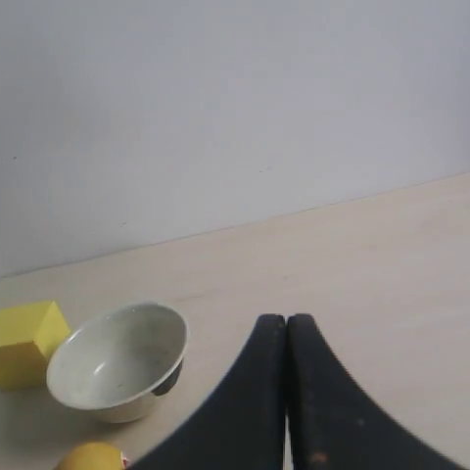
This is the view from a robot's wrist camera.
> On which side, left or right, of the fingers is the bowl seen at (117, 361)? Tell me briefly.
Left for the bowl seen at (117, 361).
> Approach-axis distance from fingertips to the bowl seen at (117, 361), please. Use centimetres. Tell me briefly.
Around 30.3 centimeters to go.
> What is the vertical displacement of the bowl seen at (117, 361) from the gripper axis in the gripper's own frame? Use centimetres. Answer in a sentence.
It's 23.0 centimeters down.
